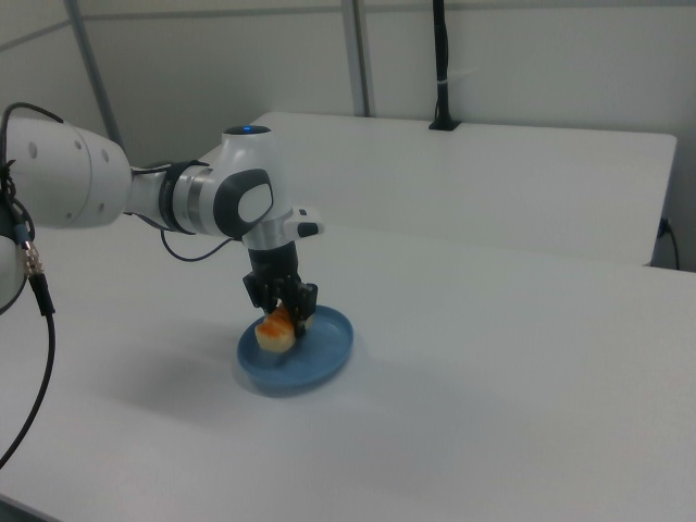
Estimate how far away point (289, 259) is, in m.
1.026
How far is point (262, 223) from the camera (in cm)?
97.3
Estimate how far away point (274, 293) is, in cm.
107.2
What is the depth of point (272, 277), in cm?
102.4
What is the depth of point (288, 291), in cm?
105.1
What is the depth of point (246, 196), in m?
0.887
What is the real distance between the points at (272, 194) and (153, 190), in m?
0.165
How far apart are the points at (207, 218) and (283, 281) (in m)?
0.209
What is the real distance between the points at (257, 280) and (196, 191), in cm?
24.2
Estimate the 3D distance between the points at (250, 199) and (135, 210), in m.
0.156
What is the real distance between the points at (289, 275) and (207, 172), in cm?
22.4
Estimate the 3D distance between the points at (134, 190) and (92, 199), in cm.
20.6
